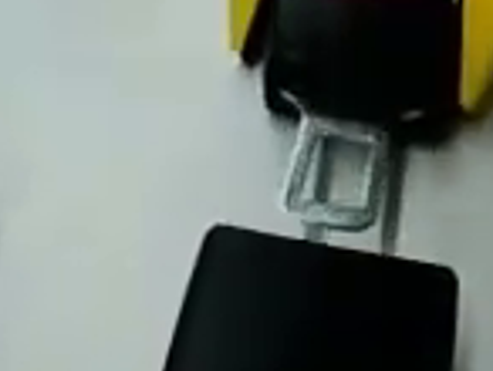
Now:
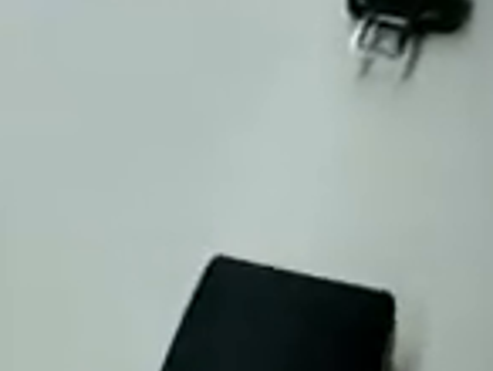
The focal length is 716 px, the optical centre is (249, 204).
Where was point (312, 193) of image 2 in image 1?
out of view
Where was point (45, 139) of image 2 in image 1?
out of view
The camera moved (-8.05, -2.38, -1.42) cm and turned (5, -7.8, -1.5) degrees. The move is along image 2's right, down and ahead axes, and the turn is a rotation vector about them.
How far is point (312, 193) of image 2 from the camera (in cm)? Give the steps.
Match in image 1: out of view, so can't triangulate
Depth ≈ 23.4 cm
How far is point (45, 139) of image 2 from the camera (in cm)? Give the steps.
Match in image 1: out of view, so can't triangulate
Depth ≈ 26.3 cm
